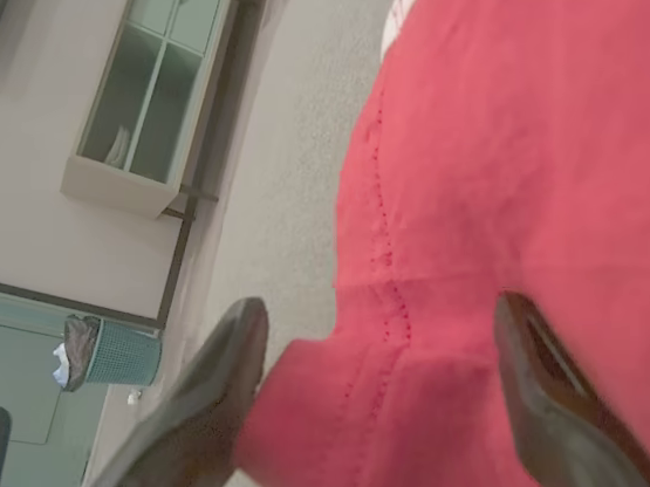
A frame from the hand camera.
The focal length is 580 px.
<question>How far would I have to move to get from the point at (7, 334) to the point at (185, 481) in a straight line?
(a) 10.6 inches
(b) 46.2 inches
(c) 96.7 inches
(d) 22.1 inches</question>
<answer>(c) 96.7 inches</answer>
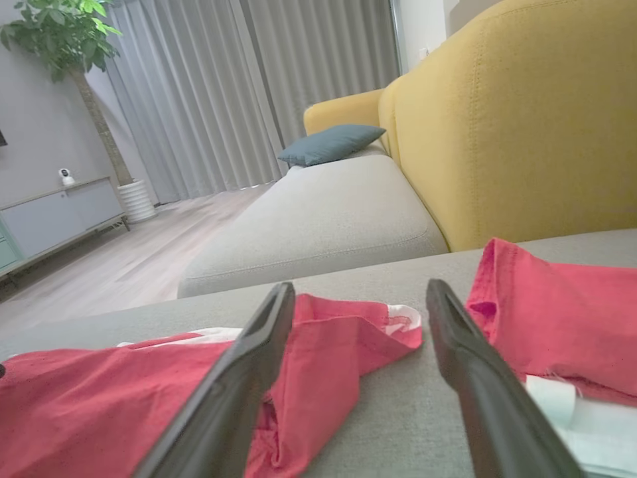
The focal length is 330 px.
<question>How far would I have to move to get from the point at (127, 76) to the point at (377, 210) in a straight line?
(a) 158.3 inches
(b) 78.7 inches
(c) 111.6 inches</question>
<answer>(a) 158.3 inches</answer>
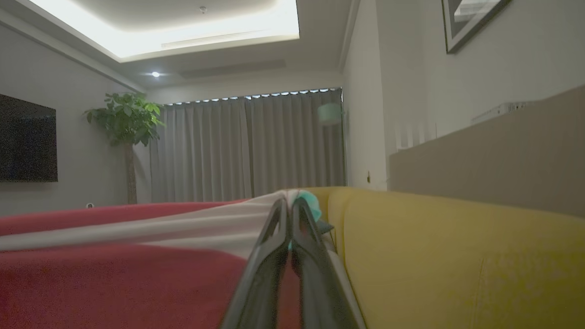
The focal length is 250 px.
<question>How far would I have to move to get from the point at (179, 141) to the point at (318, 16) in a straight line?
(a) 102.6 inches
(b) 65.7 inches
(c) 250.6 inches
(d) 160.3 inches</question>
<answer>(a) 102.6 inches</answer>
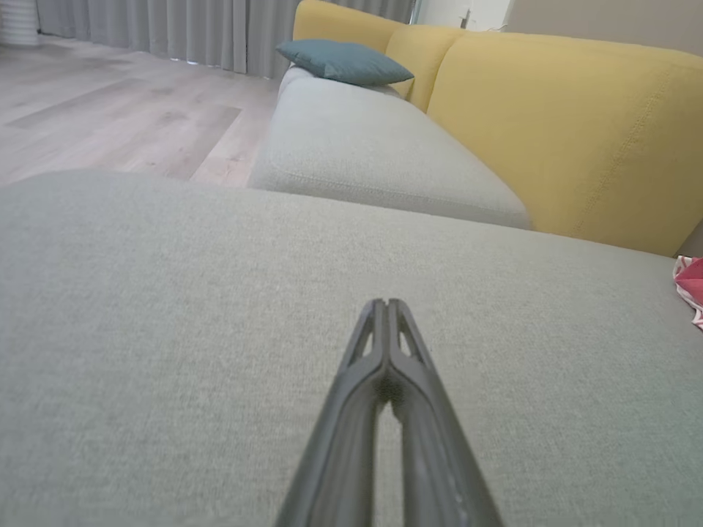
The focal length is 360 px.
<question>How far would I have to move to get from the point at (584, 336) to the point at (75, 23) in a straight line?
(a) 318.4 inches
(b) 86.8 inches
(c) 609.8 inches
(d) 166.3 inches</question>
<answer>(d) 166.3 inches</answer>
